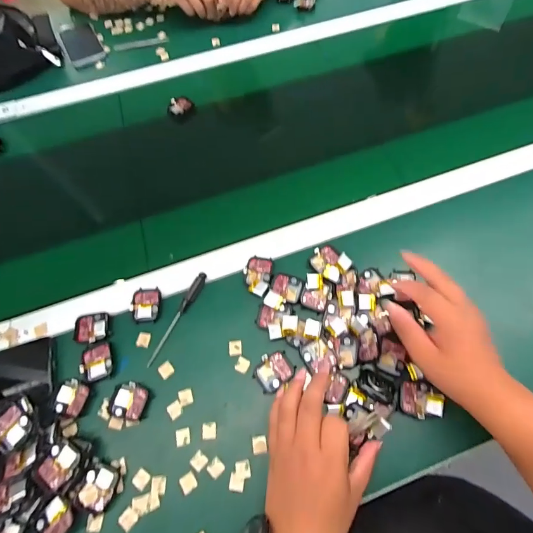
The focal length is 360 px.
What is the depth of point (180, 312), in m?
0.469
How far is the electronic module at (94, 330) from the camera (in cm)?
47.0
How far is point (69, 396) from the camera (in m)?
0.426
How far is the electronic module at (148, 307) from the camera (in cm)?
48.4
